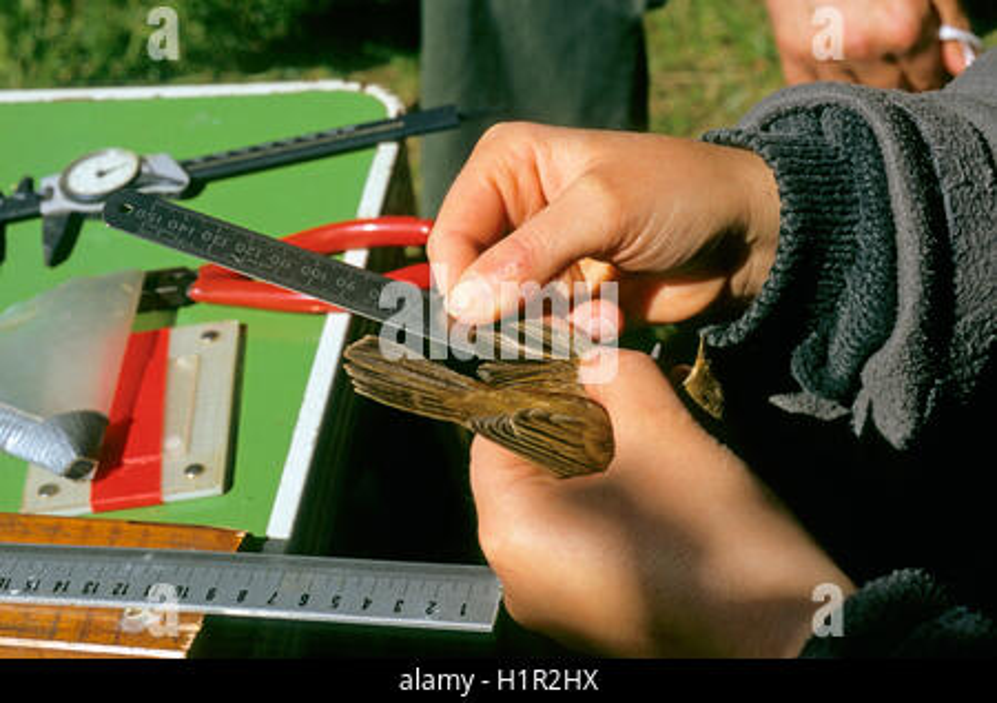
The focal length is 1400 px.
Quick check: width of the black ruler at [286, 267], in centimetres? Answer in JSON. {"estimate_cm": 1.3}
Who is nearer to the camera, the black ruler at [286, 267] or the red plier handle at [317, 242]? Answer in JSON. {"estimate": "black ruler"}
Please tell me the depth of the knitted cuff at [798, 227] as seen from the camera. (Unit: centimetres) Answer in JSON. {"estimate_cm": 43.8}
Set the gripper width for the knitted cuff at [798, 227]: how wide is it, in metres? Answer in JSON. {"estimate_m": 0.064}
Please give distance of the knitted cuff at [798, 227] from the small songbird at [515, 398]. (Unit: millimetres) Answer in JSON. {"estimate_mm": 105}
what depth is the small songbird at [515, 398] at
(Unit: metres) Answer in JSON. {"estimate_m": 0.421}
